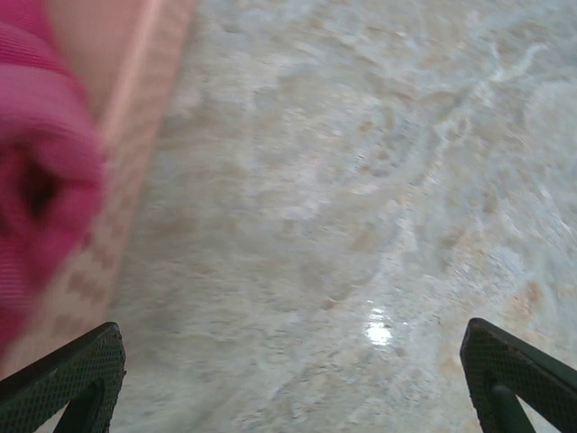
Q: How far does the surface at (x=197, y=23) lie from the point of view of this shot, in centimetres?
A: ~25.2 centimetres.
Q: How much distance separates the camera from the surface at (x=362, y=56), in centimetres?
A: ~26.9 centimetres.
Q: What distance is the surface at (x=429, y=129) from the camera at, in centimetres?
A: ~25.3 centimetres.
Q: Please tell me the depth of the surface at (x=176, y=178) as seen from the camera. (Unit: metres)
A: ~0.204 metres.
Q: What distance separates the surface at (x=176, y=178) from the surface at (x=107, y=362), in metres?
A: ~0.132 metres.
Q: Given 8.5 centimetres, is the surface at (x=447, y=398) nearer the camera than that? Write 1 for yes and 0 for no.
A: 0
